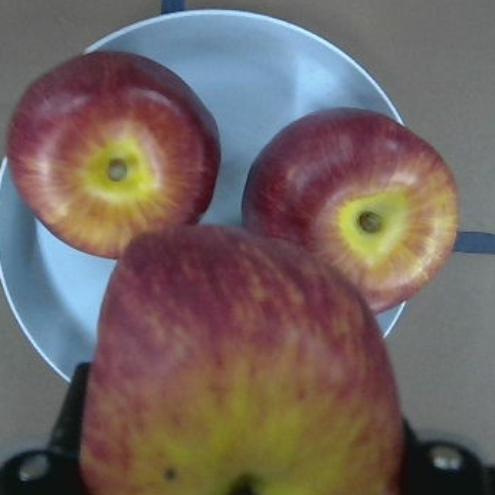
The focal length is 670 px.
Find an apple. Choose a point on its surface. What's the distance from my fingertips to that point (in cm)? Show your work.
Where the fingertips would meet: at (220, 398), depth: about 16.0 cm
Apple: at (243, 382), depth: about 10.7 cm
Ahead = object depth - fingertip depth = 10.7 - 16.0 = -5.3 cm
Right of the fingertips: about 0.0 cm
Down from the fingertips: about -2.2 cm
Total distance = sqrt(ahead^2 + right^2 + down^2) = sqrt((-5.3)^2 + 0.0^2 + (-2.2)^2) = 5.7 cm
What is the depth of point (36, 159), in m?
0.224
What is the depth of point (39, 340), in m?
0.286
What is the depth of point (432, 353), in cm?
31.7
